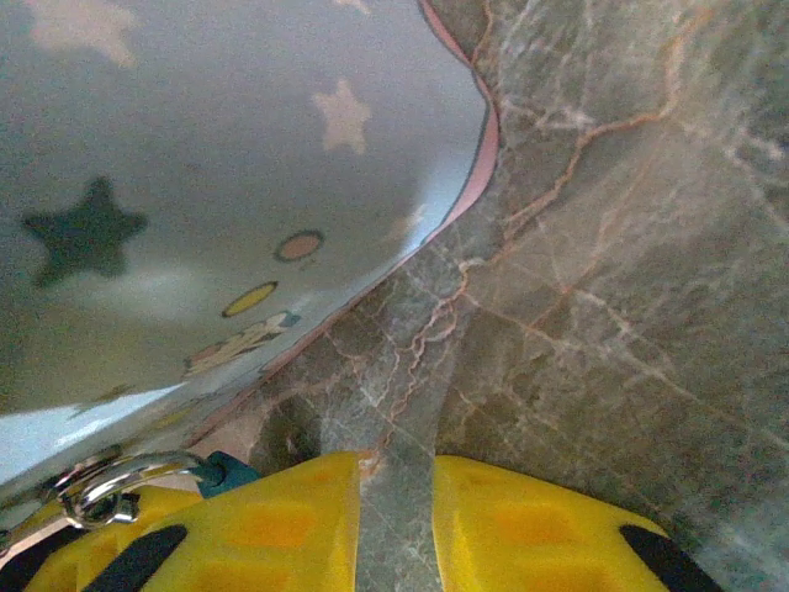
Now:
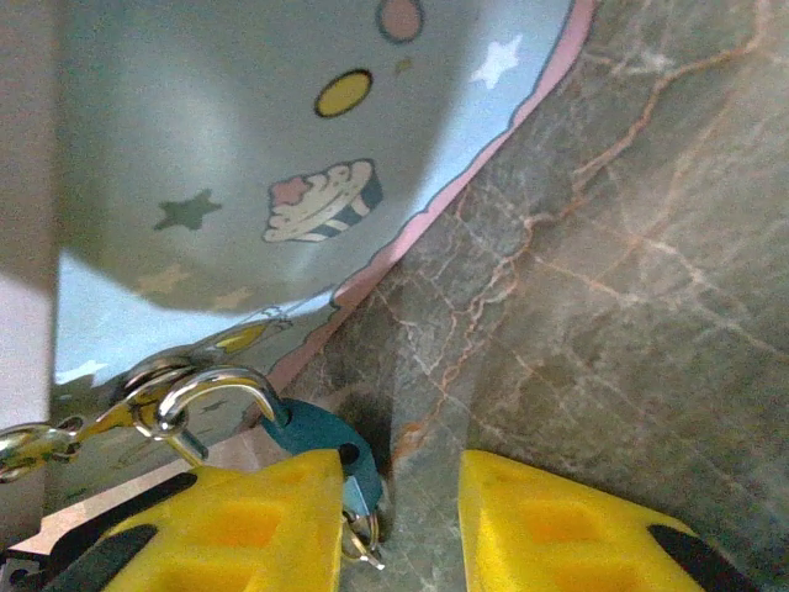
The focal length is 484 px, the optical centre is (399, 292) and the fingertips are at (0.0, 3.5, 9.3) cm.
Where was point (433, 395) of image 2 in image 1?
[382, 426]
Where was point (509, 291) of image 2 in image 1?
[449, 332]
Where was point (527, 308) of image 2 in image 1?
[466, 349]
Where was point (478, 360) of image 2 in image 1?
[424, 395]
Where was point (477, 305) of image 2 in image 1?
[419, 343]
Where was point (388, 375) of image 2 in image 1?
[337, 405]
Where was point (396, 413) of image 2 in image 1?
[347, 442]
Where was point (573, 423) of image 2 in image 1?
[517, 456]
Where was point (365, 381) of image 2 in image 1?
[314, 410]
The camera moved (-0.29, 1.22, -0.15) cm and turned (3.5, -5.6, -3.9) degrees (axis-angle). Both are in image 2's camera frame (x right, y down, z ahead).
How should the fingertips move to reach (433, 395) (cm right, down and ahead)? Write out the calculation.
Match in image 1: (382, 426)
Lens distortion: small
Without the rotation = (382, 426) rotated by (-3.5, 5.6, 3.9) degrees = (419, 459)
Shift in y = 459 - 395 = 64 px
Pixels from centre = 459 - 292 = 167 px
Depth = (focal length * move down - pixels from centre * move ahead) / shift = (484 * 1.22 - 167 * (-0.15)) / 64 = (590.48 - (-25.05)) / 64 = 615.53 / 64 = 9.6 cm
Right of the camera = (x - centre x) * depth / focal length = (433 - 399) * 9.6 / 484 = 0.7 cm
Down from the camera = (y - centre y) * depth / focal length = (395 - 292) * 9.6 / 484 = 2.0 cm
Offset = (right, down, depth) - fingertips = (0.7, 2.0, 9.6) - (0.0, 3.5, 9.3) = (0.7, -1.5, 0.3) cm
Would closing now pinch that exact spot? maybe
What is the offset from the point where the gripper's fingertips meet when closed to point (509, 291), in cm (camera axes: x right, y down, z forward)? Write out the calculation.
Match in image 1: (449, 332)
Lens distortion: small
Without the rotation = (449, 332) rotated by (-3.5, 5.6, 3.9) degrees = (494, 368)
Shift in y = 368 - 291 = 77 px
Pixels from centre = 368 - 292 = 76 px
Depth = (focal length * move down - pixels from centre * move ahead) / shift = (484 * 1.22 - 76 * (-0.15)) / 77 = (590.48 - (-11.4)) / 77 = 601.88 / 77 = 7.8 cm
Right of the camera = (x - centre x) * depth / focal length = (509 - 399) * 7.8 / 484 = 1.8 cm
Down from the camera = (y - centre y) * depth / focal length = (291 - 292) * 7.8 / 484 = 0.0 cm
Offset = (right, down, depth) - fingertips = (1.8, 0.0, 7.8) - (0.0, 3.5, 9.3) = (1.8, -3.5, -1.5) cm
Would closing now pinch that exact spot? no
